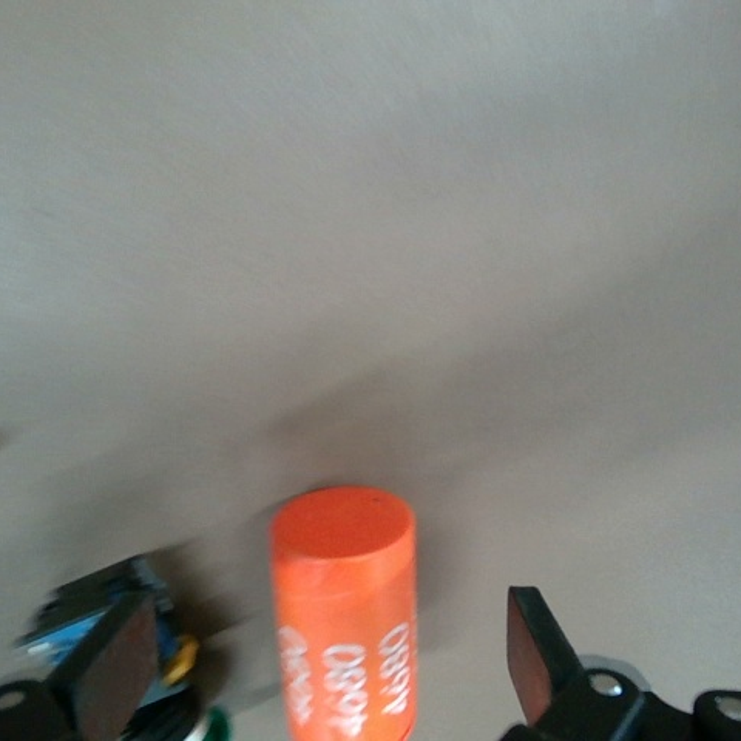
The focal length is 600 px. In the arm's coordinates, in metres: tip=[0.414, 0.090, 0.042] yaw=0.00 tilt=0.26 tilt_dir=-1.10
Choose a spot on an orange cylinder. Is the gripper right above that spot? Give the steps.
Orange cylinder: pixel (345, 633)
Spot straight below the gripper: (331, 568)
Error right in the image ≈ 0.003 m
Error up in the image ≈ -0.023 m
Image right, in the arm's axes = (cos(yaw), sin(yaw)) = (cos(0.00), sin(0.00)) = (1.000, 0.000)
Image up, in the arm's axes = (-sin(yaw), cos(yaw)) = (0.000, 1.000)
Move = error right × image right + error up × image up = 0.003 × (1.000, 0.000) + (-0.023) × (0.000, 1.000) = (0.003, -0.023) m
New position = tip + move = (0.414, 0.090) + (0.003, -0.023) = (0.417, 0.067) m
Length of the move = √(0.003² + (-0.023)²) = 0.023 m
Lined up (within 0.02 m)? 0.023 ≥ 0.02, so no
